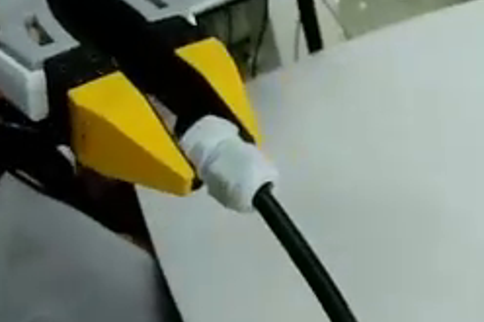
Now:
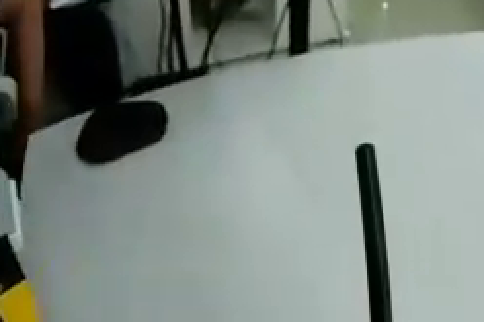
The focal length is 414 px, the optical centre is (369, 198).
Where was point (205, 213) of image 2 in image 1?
[288, 142]
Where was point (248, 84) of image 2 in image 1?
[291, 75]
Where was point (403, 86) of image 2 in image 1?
[404, 50]
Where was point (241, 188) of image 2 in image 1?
[309, 125]
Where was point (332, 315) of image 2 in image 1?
[394, 168]
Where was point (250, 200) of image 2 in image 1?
[318, 128]
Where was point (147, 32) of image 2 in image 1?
hidden
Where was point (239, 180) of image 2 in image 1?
[306, 121]
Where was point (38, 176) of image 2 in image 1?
hidden
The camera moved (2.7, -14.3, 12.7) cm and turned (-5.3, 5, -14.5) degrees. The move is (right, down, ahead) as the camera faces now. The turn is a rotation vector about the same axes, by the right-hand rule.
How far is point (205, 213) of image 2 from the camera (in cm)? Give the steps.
Match in image 1: (288, 142)
Lens distortion: too large to triangulate
Depth: about 31.9 cm
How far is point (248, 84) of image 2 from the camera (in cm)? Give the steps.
Match in image 1: (291, 75)
Lens distortion: too large to triangulate
Depth: about 45.1 cm
